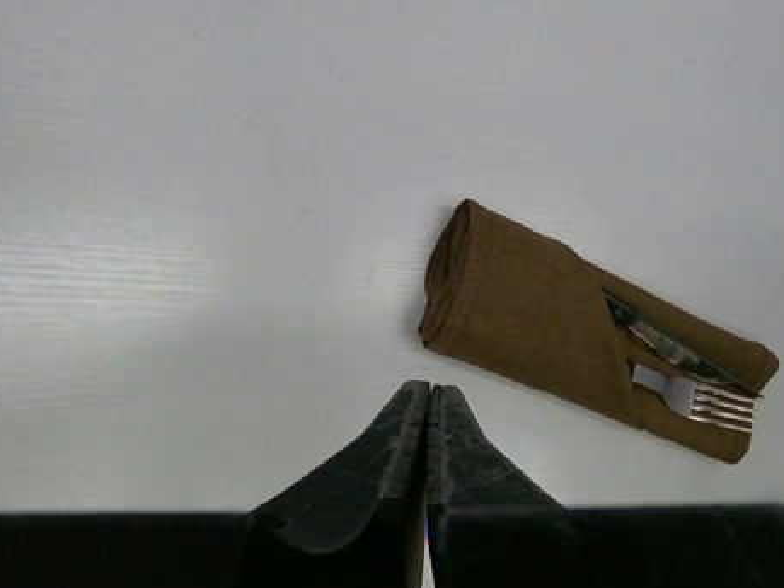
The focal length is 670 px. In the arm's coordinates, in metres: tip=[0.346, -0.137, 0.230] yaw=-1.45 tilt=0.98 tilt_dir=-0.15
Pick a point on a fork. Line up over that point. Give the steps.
Fork: pixel (703, 403)
Going straight down, the gripper lands at: (296, 368)
Error right in the picture ~ 0.256 m
Error up in the picture ~ -0.027 m
Picture right, in the arm's axes = (cos(yaw), sin(yaw)) = (cos(-1.45), sin(-1.45)) = (0.121, -0.993)
Picture up, in the arm's axes = (-sin(yaw), cos(yaw)) = (0.993, 0.121)
Move = error right * picture right + error up * picture up = 0.256 * (0.121, -0.993) + (-0.027) * (0.993, 0.121) = (0.004, -0.257) m
New position = tip + move = (0.346, -0.137) + (0.004, -0.257) = (0.350, -0.394) m
Distance to move = sqrt(0.004**2 + (-0.257)**2) = 0.257 m
Lined up before the move (within 0.02 m)? 0.257 >= 0.02, so no
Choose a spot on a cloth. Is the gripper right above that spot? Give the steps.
Cloth: pixel (517, 309)
Going straight down, the gripper lands at: (296, 368)
Error right in the picture ~ 0.117 m
Error up in the picture ~ 0.031 m
Picture right, in the arm's axes = (cos(yaw), sin(yaw)) = (cos(-1.45), sin(-1.45)) = (0.121, -0.993)
Picture up, in the arm's axes = (-sin(yaw), cos(yaw)) = (0.993, 0.121)
Move = error right * picture right + error up * picture up = 0.117 * (0.121, -0.993) + 0.031 * (0.993, 0.121) = (0.045, -0.112) m
New position = tip + move = (0.346, -0.137) + (0.045, -0.112) = (0.391, -0.249) m
Distance to move = sqrt(0.045**2 + (-0.112)**2) = 0.121 m
Lined up (within 0.02 m)? 0.121 >= 0.02, so no
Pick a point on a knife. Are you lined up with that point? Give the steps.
Knife: pixel (668, 348)
Going straight down, the gripper lands at: (296, 368)
Error right in the picture ~ 0.228 m
Error up in the picture ~ 0.008 m
Picture right, in the arm's axes = (cos(yaw), sin(yaw)) = (cos(-1.45), sin(-1.45)) = (0.121, -0.993)
Picture up, in the arm's axes = (-sin(yaw), cos(yaw)) = (0.993, 0.121)
Move = error right * picture right + error up * picture up = 0.228 * (0.121, -0.993) + 0.008 * (0.993, 0.121) = (0.036, -0.225) m
New position = tip + move = (0.346, -0.137) + (0.036, -0.225) = (0.382, -0.362) m
Distance to move = sqrt(0.036**2 + (-0.225)**2) = 0.228 m
Lined up (within 0.02 m)? 0.228 >= 0.02, so no
